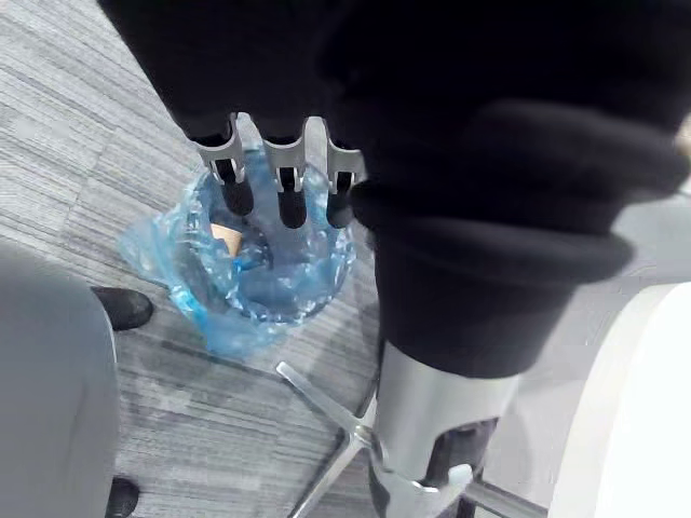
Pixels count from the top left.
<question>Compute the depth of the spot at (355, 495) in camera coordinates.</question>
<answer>736 mm.</answer>
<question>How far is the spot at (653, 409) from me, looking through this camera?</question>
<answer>191 mm.</answer>
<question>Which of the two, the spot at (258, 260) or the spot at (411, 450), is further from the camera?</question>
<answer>The spot at (258, 260).</answer>
